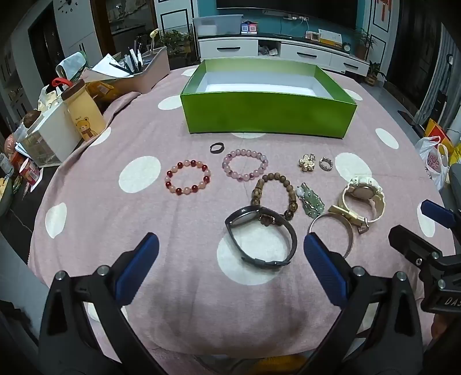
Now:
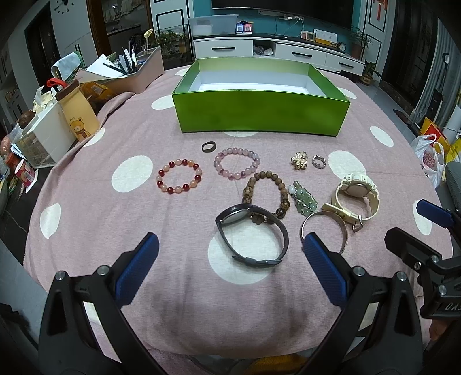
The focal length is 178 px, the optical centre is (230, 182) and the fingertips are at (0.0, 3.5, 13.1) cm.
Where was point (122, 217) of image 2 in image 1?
[130, 218]
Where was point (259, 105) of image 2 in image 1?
[266, 106]
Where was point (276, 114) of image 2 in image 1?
[283, 115]
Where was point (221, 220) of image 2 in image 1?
[231, 221]
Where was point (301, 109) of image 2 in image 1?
[308, 111]
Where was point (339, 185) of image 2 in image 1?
[345, 188]
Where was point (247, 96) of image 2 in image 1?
[255, 97]
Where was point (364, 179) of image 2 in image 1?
[370, 181]
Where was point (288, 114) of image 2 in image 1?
[296, 116]
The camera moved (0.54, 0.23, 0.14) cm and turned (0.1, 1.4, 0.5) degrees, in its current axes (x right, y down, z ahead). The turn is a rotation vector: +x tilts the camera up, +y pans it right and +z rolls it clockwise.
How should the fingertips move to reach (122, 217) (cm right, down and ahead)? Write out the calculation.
Same point in image 1: (130, 218)
Lens distortion: too large to triangulate
Depth by eye ≈ 19.2 cm
Right of the camera ≈ -13.7 cm
Down from the camera ≈ 4.4 cm
From the fingertips = (right, down, depth) - fingertips = (-13.7, 4.4, 19.2) - (0.0, 3.5, 13.1) = (-13.7, 0.9, 6.1) cm
Between the fingers? no
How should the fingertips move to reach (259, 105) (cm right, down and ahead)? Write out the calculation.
Same point in image 1: (266, 106)
Lens distortion: small
With the camera's turn undone = (266, 106) rotated by (-0.1, -1.4, -0.5) degrees = (261, 106)
Shift in x = 261 - 259 = 2 px, too small to triangulate
Depth by eye ≈ 23.5 cm
Right of the camera ≈ 4.2 cm
Down from the camera ≈ -11.1 cm
From the fingertips = (right, down, depth) - fingertips = (4.2, -11.1, 23.5) - (0.0, 3.5, 13.1) = (4.2, -14.6, 10.4) cm
Between the fingers? no
